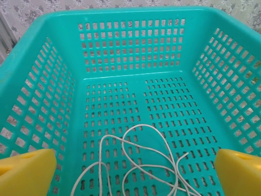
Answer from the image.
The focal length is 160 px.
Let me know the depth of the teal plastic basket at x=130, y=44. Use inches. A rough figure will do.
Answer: 10 in.
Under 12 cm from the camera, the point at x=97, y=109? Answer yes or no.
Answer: No.
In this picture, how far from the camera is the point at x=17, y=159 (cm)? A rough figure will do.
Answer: 8 cm.
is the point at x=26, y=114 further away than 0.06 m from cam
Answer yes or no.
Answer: Yes.
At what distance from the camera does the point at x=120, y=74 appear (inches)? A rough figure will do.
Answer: 11 in.
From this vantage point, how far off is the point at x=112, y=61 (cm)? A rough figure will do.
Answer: 26 cm.
